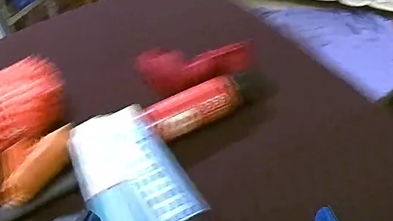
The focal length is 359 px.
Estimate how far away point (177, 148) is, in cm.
19.8
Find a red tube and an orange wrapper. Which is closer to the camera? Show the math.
Red tube: pixel (196, 106), depth ≈ 19.6 cm
Orange wrapper: pixel (27, 170), depth ≈ 16.5 cm
Comparison: 16.5 < 19.6
Closer to the camera: orange wrapper
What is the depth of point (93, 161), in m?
0.17
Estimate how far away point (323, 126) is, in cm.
19.8
